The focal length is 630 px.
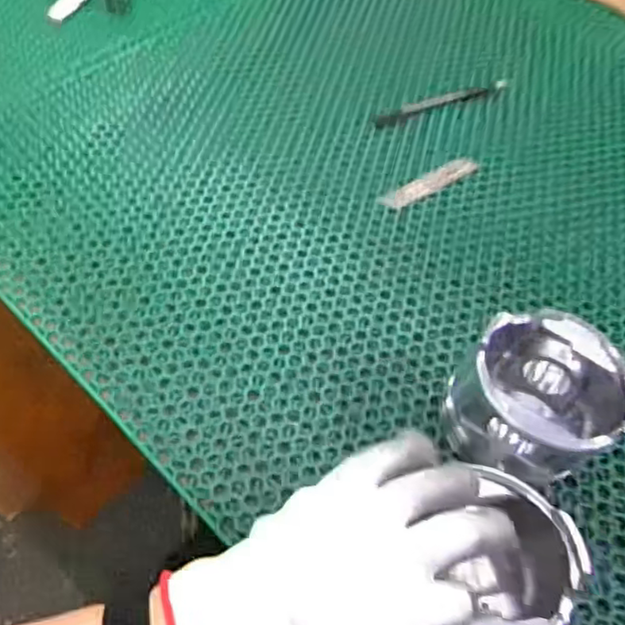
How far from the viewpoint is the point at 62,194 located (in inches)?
19.99

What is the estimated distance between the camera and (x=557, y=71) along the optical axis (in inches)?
26.72

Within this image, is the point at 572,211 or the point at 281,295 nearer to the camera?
the point at 281,295

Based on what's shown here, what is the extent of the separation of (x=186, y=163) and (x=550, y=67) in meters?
0.40

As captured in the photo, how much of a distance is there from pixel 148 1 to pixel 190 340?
431 mm

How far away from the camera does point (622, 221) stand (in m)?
0.57

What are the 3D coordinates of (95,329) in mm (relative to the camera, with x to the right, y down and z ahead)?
(-163, 13, 450)

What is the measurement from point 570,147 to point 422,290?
24.0 centimetres

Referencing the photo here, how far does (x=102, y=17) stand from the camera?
0.64 meters

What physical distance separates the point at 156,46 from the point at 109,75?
65mm

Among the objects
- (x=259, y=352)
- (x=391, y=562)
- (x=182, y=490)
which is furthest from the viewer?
(x=259, y=352)

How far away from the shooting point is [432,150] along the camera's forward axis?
0.59 meters

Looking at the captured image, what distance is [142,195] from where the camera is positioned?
0.52 meters

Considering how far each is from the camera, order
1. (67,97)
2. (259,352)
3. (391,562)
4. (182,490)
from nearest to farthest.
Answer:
1. (391,562)
2. (182,490)
3. (259,352)
4. (67,97)

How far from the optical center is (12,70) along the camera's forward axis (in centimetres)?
57.7

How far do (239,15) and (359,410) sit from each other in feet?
1.52

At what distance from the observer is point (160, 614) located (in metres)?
0.27

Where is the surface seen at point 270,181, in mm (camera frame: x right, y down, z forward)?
(-40, -117, 553)

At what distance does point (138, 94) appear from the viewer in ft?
1.91

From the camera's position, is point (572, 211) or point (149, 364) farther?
point (572, 211)

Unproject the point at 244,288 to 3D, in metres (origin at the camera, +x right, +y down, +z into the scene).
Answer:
(-0.056, -0.019, 0.487)

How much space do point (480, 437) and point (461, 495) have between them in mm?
96
